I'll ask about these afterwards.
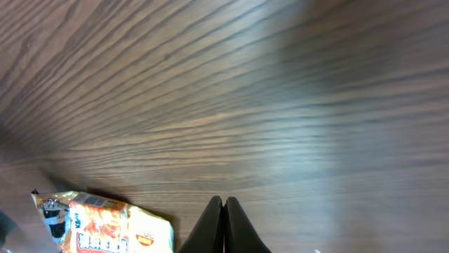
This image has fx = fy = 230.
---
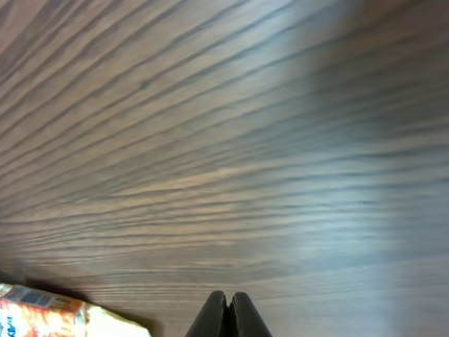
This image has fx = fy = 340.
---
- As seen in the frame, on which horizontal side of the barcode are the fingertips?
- Right
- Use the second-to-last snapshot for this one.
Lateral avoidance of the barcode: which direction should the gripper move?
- Right
